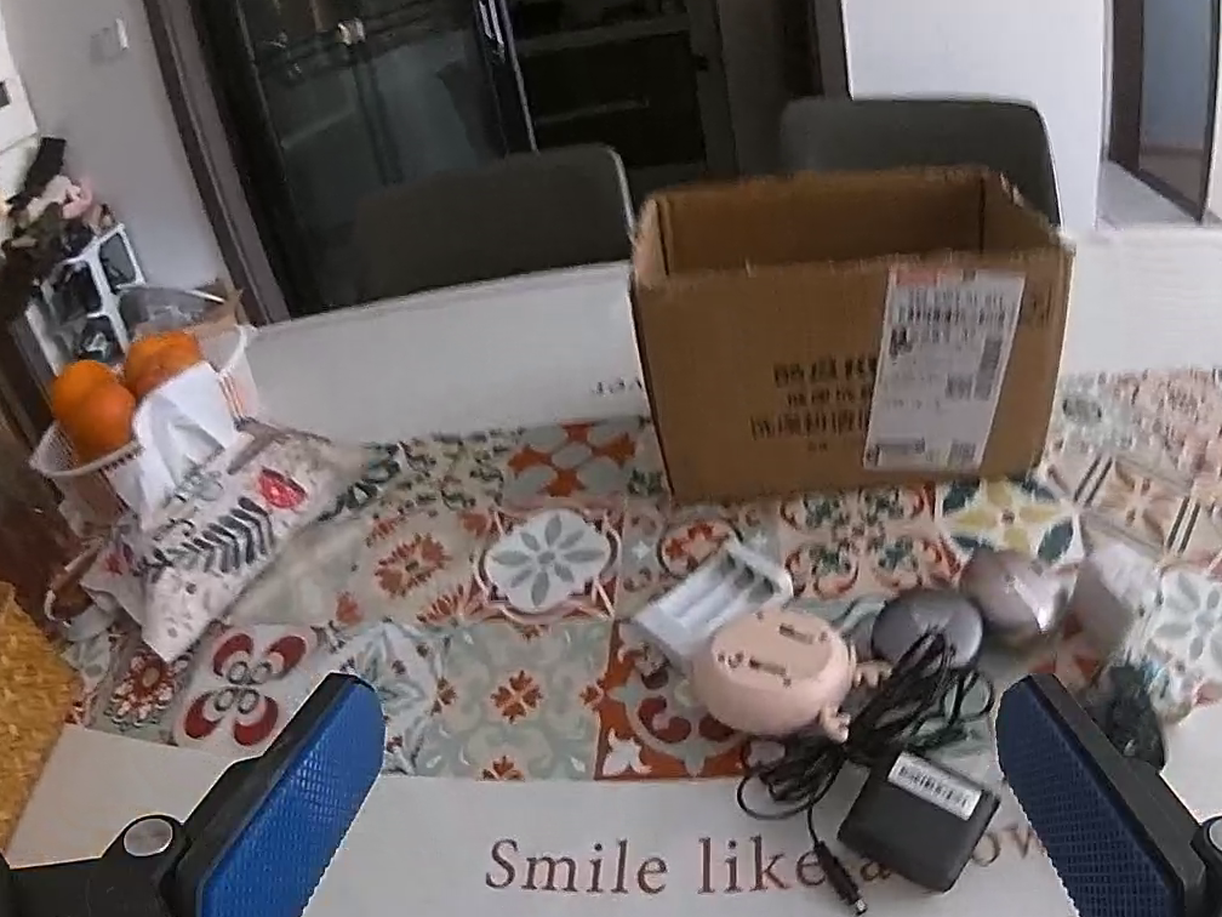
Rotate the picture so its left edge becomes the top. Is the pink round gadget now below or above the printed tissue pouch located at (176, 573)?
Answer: below
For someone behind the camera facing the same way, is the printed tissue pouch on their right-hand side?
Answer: no
